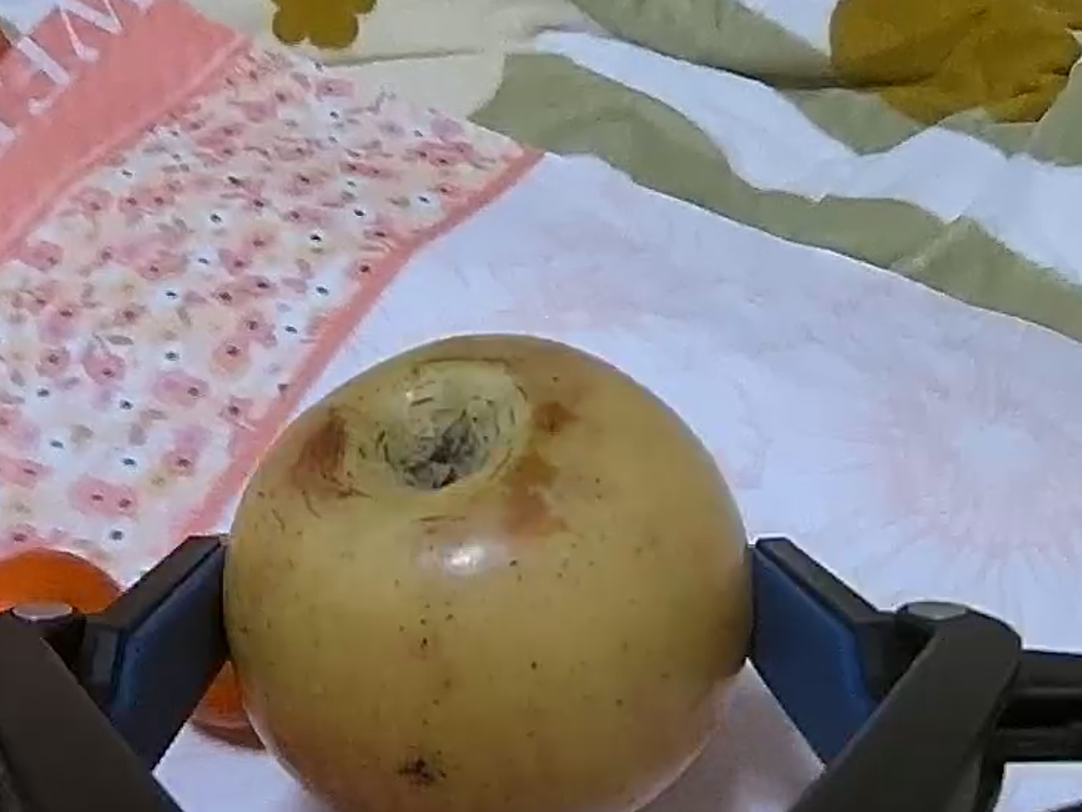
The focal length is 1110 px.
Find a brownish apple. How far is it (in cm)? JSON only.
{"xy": [485, 561], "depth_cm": 10.9}
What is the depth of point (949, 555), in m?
0.200
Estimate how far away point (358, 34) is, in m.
0.641
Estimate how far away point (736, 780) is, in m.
0.178
